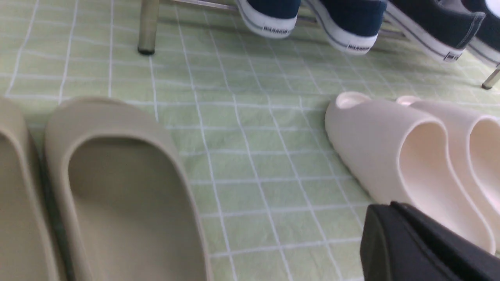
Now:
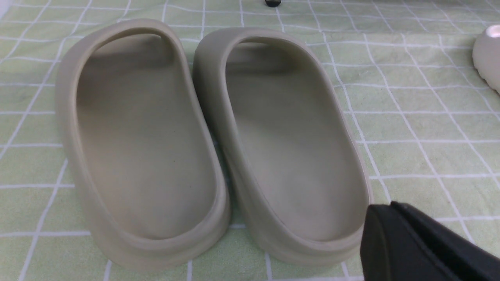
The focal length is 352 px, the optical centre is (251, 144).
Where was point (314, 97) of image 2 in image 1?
[170, 179]
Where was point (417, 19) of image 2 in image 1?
[284, 76]
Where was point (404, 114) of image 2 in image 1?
[260, 182]
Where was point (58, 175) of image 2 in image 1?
out of view
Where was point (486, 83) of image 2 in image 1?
[332, 147]
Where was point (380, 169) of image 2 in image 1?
[231, 244]
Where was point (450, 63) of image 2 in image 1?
[306, 126]
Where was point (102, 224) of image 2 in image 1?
out of view
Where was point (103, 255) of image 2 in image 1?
out of view
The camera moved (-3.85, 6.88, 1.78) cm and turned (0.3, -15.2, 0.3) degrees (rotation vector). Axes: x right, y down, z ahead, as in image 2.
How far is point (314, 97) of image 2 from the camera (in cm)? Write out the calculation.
Same point in image 1: (170, 179)
Lens distortion: small
With the camera's turn undone = (170, 179) rotated by (-0.3, 15.2, -0.3) degrees = (265, 180)
Shift in y = 180 - 97 = 83 px
Pixels from centre = 180 - 144 = 36 px
Depth = (focal length × move down - pixels from centre × move ahead) / shift = (352 × 6.88 - 36 × 1.78) / 83 = (2421.76 - 64.08) / 83 = 2357.68 / 83 = 28.4 cm
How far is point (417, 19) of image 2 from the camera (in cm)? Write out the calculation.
Same point in image 1: (284, 76)
Lens distortion: small
With the camera's turn undone = (284, 76) rotated by (-0.3, 15.2, -0.3) degrees = (383, 73)
Shift in y = 73 - 19 = 54 px
Pixels from centre = 73 - 144 = -71 px
Depth = (focal length × move down - pixels from centre × move ahead) / shift = (352 × 6.88 - (-71) × 1.78) / 54 = (2421.76 - (-126.38)) / 54 = 2548.14 / 54 = 47.2 cm
